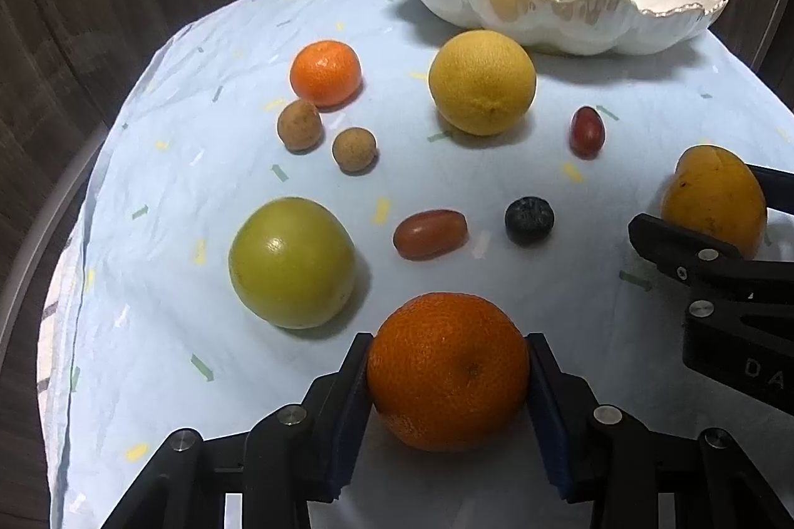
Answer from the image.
Tell me the distance from the viewpoint to the dark berry located at x=528, y=222.
(A) 89.0 cm (B) 27.8 cm (C) 15.5 cm (D) 49.7 cm
(C) 15.5 cm
Tell me the distance from the viewpoint to the yellow citrus located at x=481, y=81.
(A) 16.3 cm (B) 10.5 cm
(A) 16.3 cm
Tell me the distance from the viewpoint to the green fruit located at x=291, y=263.
(A) 11.6 cm (B) 16.4 cm
(A) 11.6 cm
Tell me the distance from the viewpoint to the large orange located at x=448, y=369.
(A) 9.1 cm (B) 16.4 cm
(A) 9.1 cm
Tell me the distance from the viewpoint to the white scalloped bowl located at x=579, y=14.
(A) 78.2 cm (B) 8.4 cm (C) 17.7 cm (D) 37.2 cm
(C) 17.7 cm
Tell me the distance from the viewpoint to the small tangerine located at x=325, y=73.
(A) 19.9 cm (B) 13.2 cm
(A) 19.9 cm
How far apart are the dark berry located at x=528, y=222 and the green fruit located at x=291, y=263 in real space, point to point?
(A) 5.7 cm (B) 15.2 cm (C) 9.3 cm (D) 24.7 cm
(C) 9.3 cm
